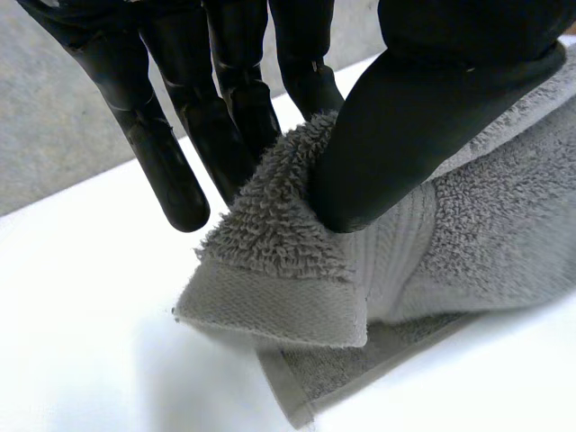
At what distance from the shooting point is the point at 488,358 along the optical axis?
0.964 feet

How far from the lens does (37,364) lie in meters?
0.351

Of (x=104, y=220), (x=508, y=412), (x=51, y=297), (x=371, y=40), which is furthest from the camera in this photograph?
(x=371, y=40)

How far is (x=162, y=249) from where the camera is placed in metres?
0.447

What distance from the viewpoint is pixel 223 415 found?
0.292 m

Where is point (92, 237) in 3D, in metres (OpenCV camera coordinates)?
(-0.273, 0.025, 0.488)

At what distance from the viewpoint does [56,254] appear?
0.472m

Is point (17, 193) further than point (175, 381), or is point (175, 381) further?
point (17, 193)

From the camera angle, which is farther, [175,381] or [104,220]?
[104,220]

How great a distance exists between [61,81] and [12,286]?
304 mm

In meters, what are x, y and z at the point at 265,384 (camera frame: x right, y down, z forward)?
(-0.020, 0.143, 0.303)

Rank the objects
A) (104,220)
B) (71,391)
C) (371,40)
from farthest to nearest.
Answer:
1. (371,40)
2. (104,220)
3. (71,391)

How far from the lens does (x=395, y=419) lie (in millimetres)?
268

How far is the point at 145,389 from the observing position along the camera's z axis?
1.042 feet

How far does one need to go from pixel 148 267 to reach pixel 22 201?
12.09 inches

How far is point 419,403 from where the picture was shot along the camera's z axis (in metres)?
0.274

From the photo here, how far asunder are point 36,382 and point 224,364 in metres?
0.186

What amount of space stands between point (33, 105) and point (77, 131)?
2.60 inches

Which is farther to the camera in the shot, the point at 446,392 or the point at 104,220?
the point at 104,220

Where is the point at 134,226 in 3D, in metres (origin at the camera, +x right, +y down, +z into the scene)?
(-0.215, 0.010, 0.490)

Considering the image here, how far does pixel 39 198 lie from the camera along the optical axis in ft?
1.897

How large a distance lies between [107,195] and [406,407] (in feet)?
1.673

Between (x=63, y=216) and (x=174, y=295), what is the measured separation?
0.276m
